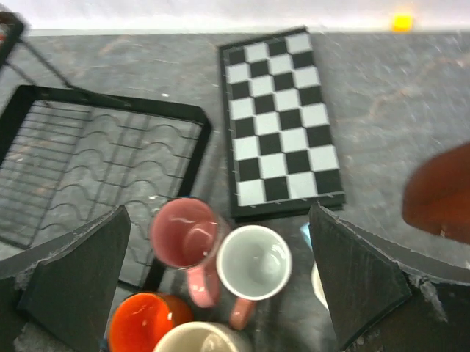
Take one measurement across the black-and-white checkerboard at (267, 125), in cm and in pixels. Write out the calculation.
Physical size ≈ 15.2 cm
Edge pixels: (227, 132), (328, 117)
Apparent size = √((328 − 227)² + (132 − 117)²) = 102 px
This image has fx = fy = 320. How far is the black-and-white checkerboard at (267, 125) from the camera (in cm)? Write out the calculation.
Distance = focal length × physical size ÷ apparent size = 320 × 15.2 ÷ 102 = 47.7 cm
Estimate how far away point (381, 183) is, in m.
0.452
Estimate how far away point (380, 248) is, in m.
0.091
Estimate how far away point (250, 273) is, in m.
0.411
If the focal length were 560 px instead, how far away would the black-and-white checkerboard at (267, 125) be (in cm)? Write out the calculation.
Distance = focal length × physical size ÷ apparent size = 560 × 15.2 ÷ 102 = 83.5 cm
